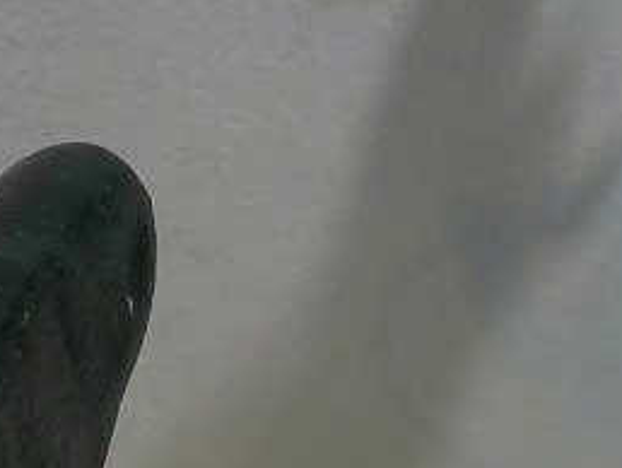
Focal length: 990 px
The spot at pixel x=558, y=30 is how far from the camera (mm)? Digits only.
327
How far back from the lens is the spot at pixel x=514, y=124 (mm)? Digits only.
346
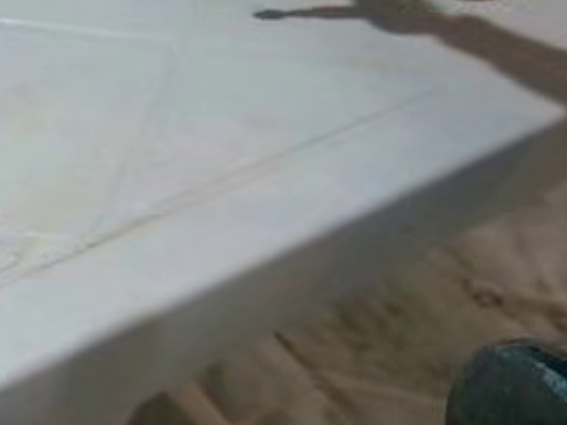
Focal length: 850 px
The spot at pixel x=169, y=38 is how far from the camera (mm)? Digits only.
313
How far back from the lens is the spot at pixel x=146, y=263 (mm)? Digits only.
226
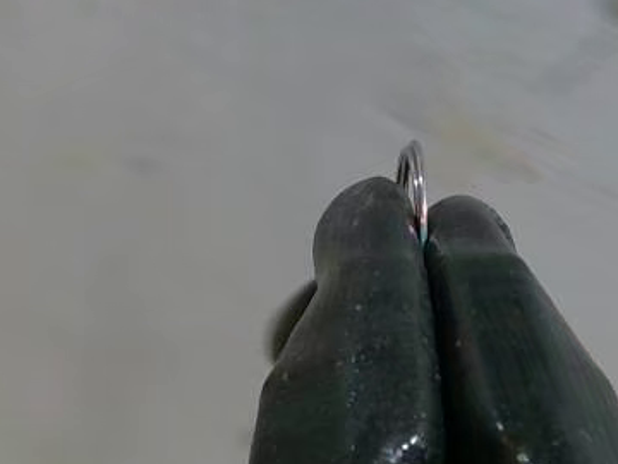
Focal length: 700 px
The spot at pixel x=392, y=303 is how far from the camera (mm)? Digits only.
67
How far back from the lens is the spot at pixel x=364, y=71 (mm)? Digits only.
499
